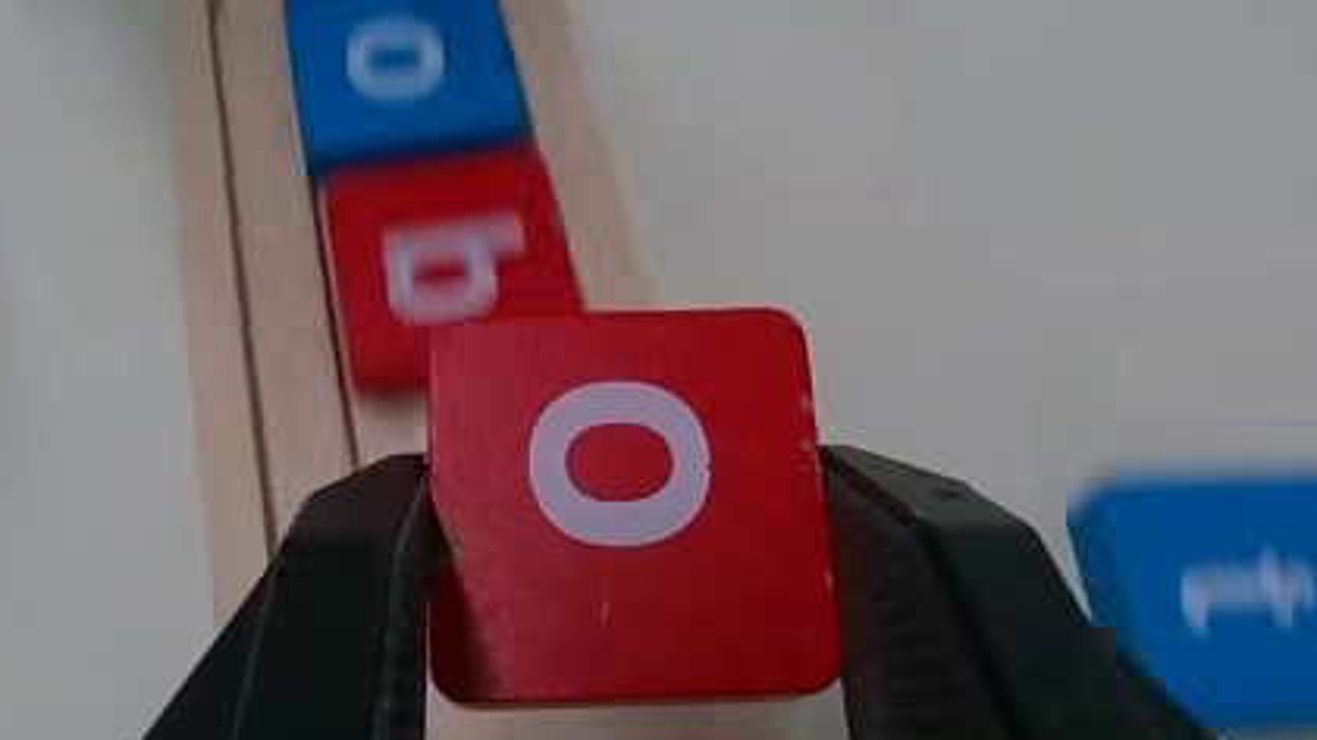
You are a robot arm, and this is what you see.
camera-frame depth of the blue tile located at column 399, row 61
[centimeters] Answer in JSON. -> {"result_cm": 17.8}
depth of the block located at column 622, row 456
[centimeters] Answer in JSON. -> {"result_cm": 9.5}
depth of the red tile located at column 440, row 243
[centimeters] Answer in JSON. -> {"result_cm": 16.6}
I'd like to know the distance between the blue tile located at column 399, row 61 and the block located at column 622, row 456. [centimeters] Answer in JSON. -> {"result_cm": 10.0}
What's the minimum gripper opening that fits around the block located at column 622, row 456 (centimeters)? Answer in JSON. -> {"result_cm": 2.9}
